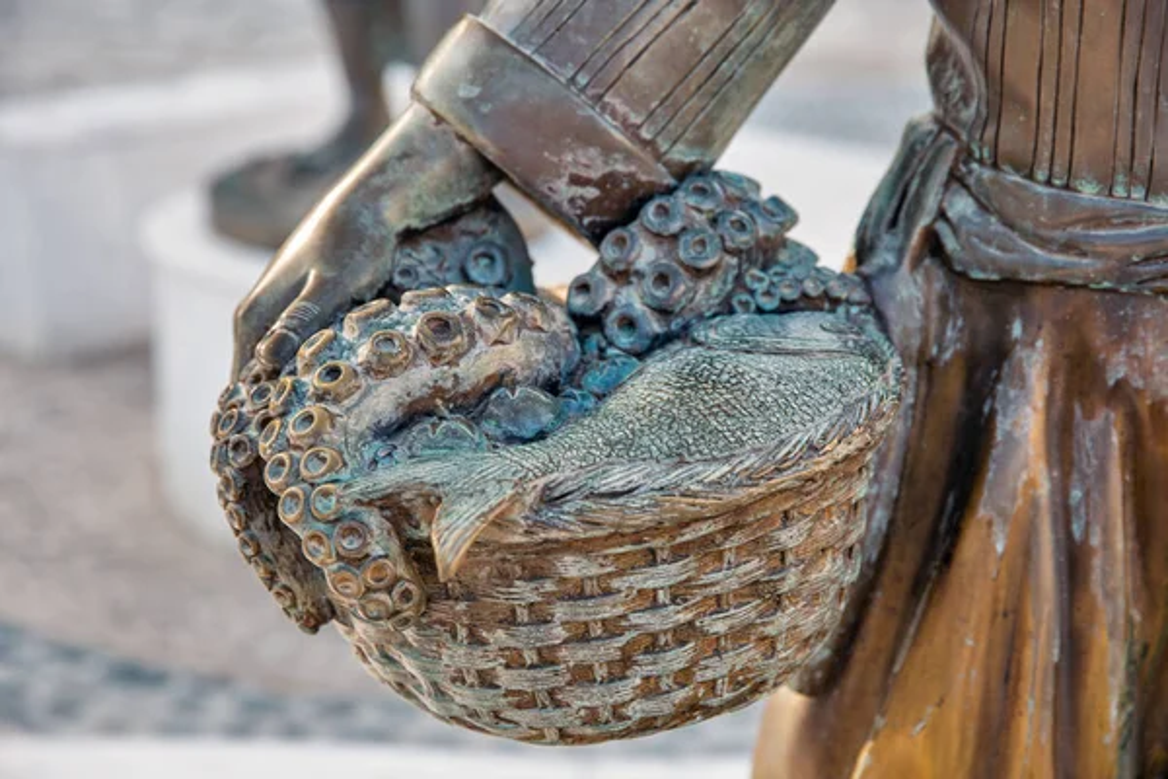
(1) What's the span of the woven wicker basket at 627,556 along its longest direction in m? A rough figure will do.
Solution: Looks like 0.3 meters.
(2) How long is the white stone pedestal at 557,259 please in m? A rough figure will do.
Solution: I'd put the white stone pedestal at 557,259 at 0.9 meters.
(3) Which is closer: the woven wicker basket at 627,556, the white stone pedestal at 557,259?
Solution: Looks like the woven wicker basket.
